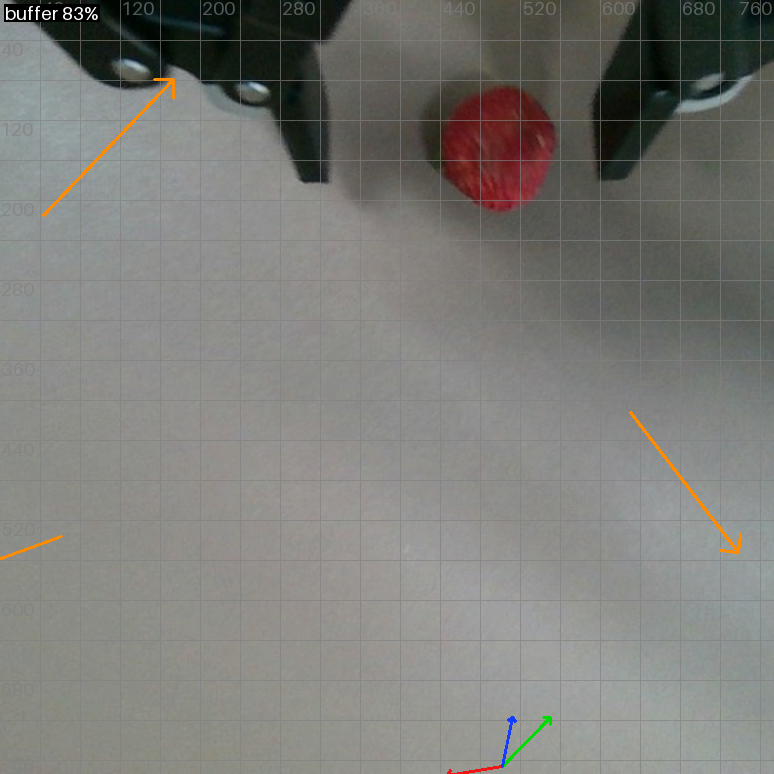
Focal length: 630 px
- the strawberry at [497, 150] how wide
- 3.2 centimeters
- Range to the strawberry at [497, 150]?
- 16.6 centimeters
